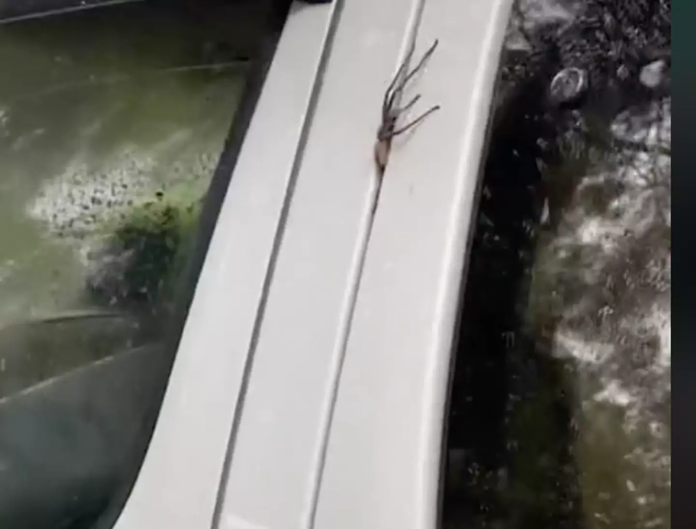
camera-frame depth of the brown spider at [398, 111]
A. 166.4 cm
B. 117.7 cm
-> B
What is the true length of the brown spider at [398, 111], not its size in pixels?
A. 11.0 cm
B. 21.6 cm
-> A
